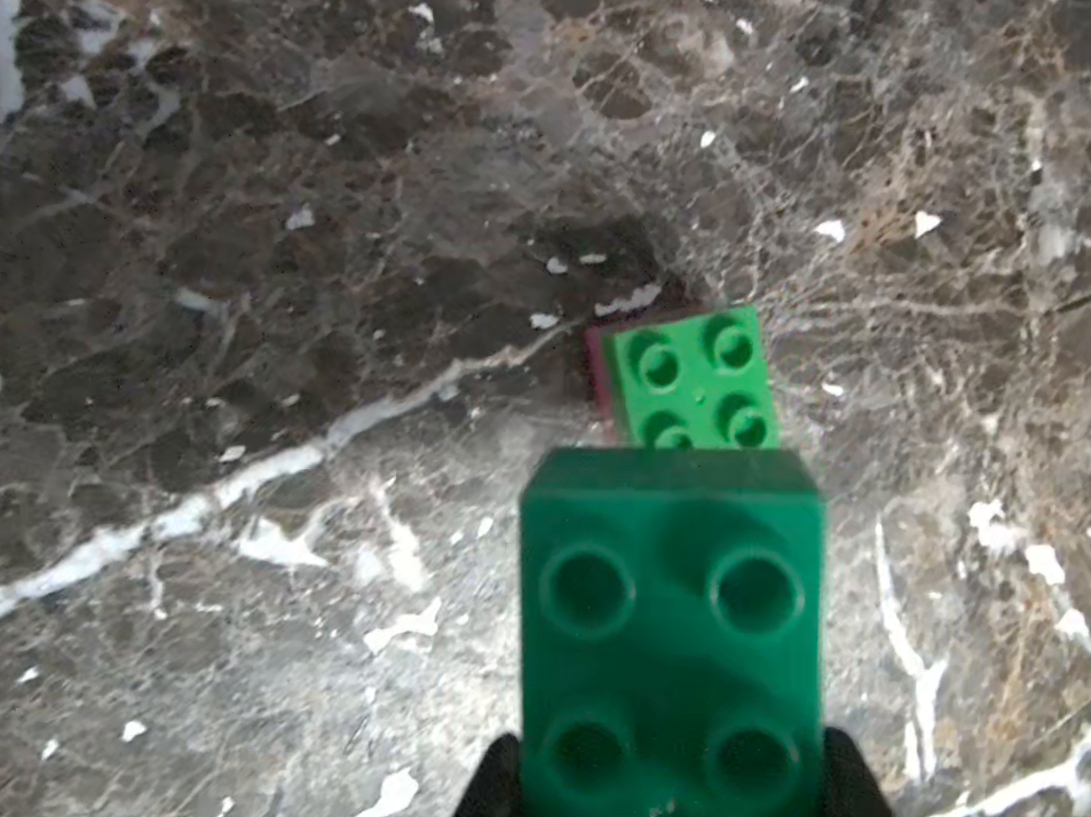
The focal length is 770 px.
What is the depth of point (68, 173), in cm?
16.9
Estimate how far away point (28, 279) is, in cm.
16.8
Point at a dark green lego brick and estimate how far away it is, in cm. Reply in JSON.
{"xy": [672, 615], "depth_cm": 7.6}
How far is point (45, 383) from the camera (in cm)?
16.9
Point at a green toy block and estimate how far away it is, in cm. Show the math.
Location: (692, 378)
Edge pixels: (611, 404), (768, 375)
Size in pixels = √((768 - 611)² + (404 - 375)²) = 160 px
Actual size ≈ 3.3 cm
Distance from the camera = focal length × actual size / size in pixels = 770 × 3.3 / 160 = 15.9 cm
